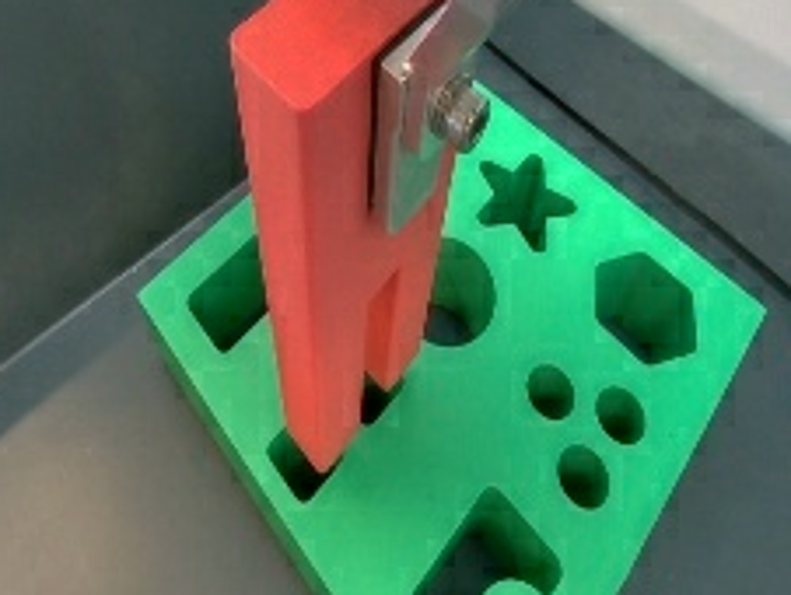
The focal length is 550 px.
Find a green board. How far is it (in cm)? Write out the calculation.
Location: (488, 512)
Edge pixels: (279, 530), (702, 256)
Size in pixels = √((702 - 279)² + (530 - 256)²) = 504 px
Real size ≈ 24.4 cm
Depth = focal length · real size / size in pixels = 550 · 24.4 / 504 = 26.6 cm
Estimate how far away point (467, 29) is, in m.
0.114
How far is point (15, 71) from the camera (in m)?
0.280
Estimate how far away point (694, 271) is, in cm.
28.6
